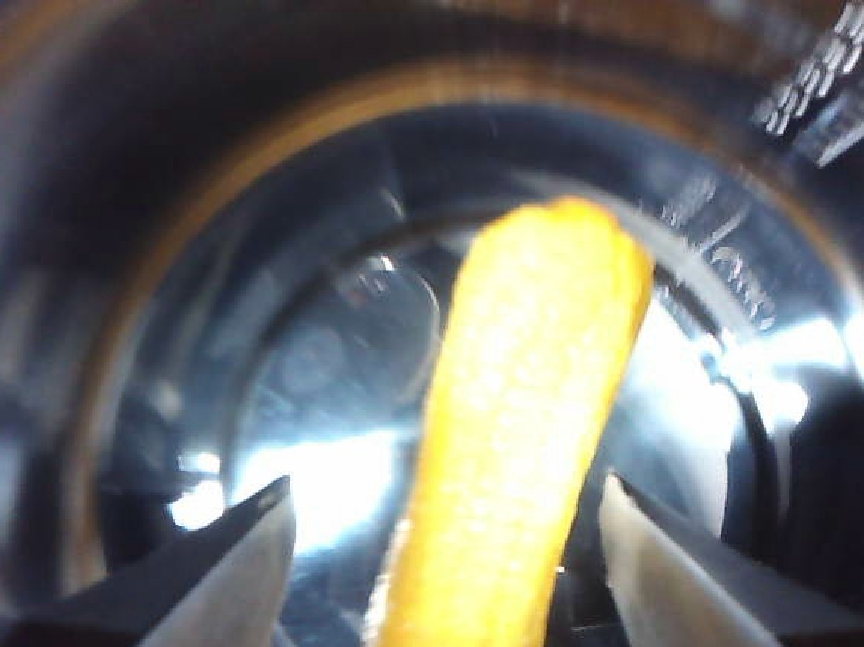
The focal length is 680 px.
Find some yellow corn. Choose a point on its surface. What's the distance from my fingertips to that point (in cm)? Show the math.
Where the fingertips would meet: pixel (450, 491), depth ≈ 13.4 cm
Yellow corn: pixel (537, 454), depth ≈ 12.1 cm
Ahead = object depth - fingertip depth = 12.1 - 13.4 = -1.3 cm
Right of the fingertips ≈ 1.6 cm
Down from the fingertips ≈ -0.9 cm
Distance = √(ahead² + right² + down²) = √((-1.3)² + 1.6² + (-0.9)²) = 2.2 cm
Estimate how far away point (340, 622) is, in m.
0.169
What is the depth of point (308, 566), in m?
0.170
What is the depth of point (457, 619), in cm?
11.8
